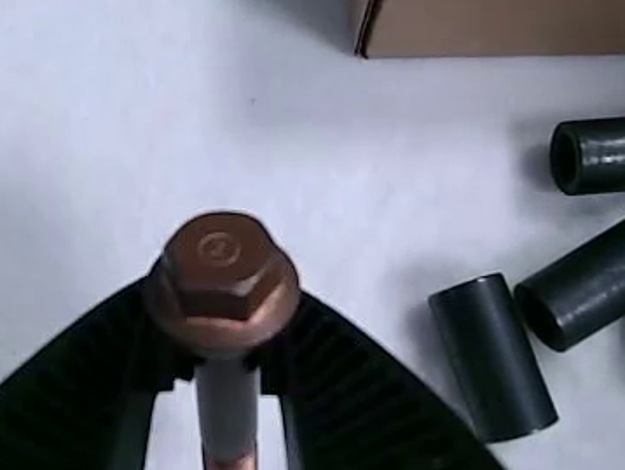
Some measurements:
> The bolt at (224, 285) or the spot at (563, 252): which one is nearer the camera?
The bolt at (224, 285).
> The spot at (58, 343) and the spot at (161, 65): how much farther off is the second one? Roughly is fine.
9cm.
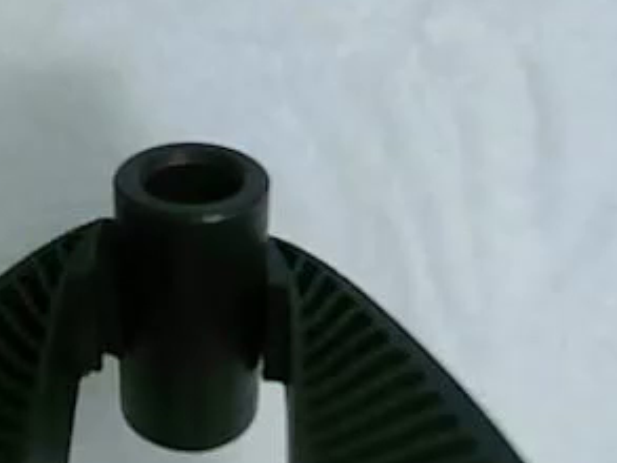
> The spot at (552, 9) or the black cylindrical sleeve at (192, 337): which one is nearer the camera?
The black cylindrical sleeve at (192, 337).
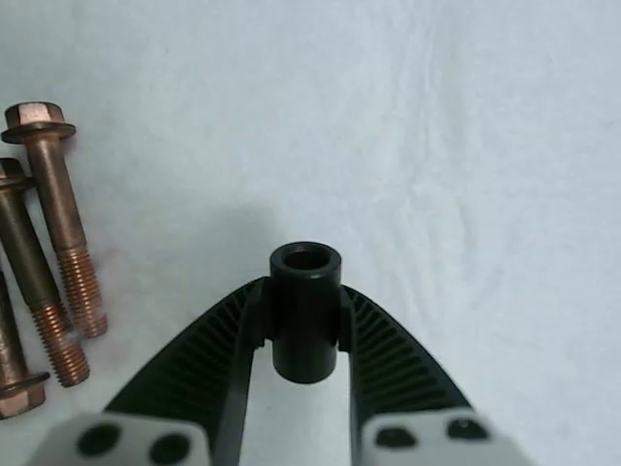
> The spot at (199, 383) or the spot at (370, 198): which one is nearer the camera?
The spot at (199, 383).
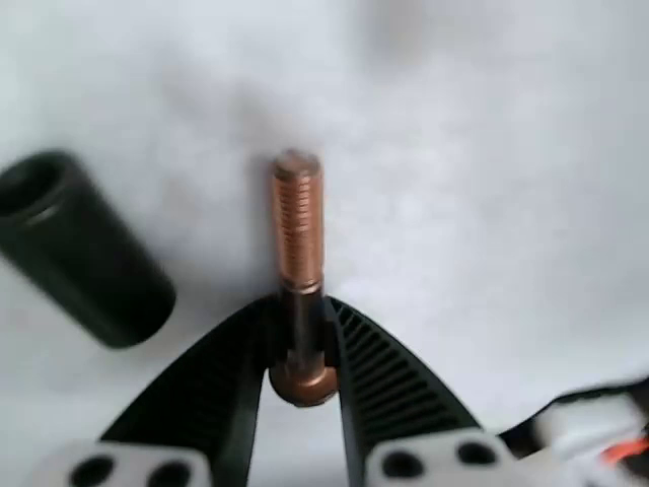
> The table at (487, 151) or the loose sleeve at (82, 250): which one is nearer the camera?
The loose sleeve.
